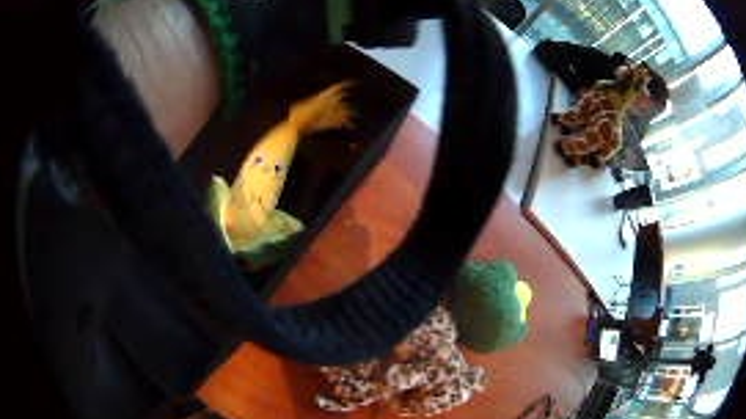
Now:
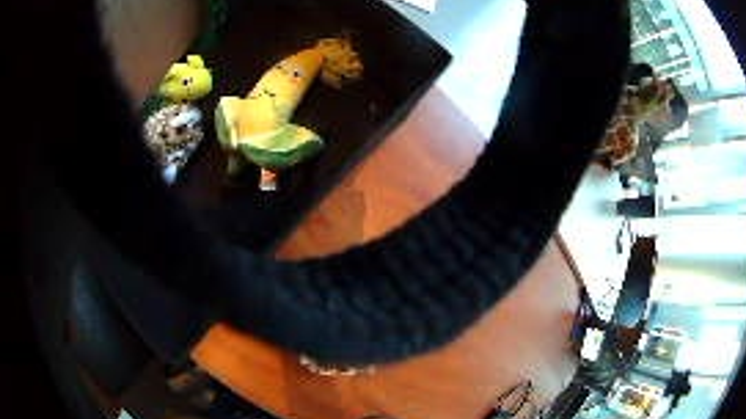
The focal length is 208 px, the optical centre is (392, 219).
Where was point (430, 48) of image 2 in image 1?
[401, 87]
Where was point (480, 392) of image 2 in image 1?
[501, 415]
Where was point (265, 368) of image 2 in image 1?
[278, 408]
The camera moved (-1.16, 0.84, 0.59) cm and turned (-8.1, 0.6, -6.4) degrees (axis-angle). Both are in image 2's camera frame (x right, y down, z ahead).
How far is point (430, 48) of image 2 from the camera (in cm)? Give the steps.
Match in image 1: (401, 87)
Lens distortion: too large to triangulate
Depth by eye ≈ 17.8 cm
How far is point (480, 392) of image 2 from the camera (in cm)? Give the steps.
Match in image 1: (501, 415)
Lens distortion: too large to triangulate
Depth by eye ≈ 34.9 cm
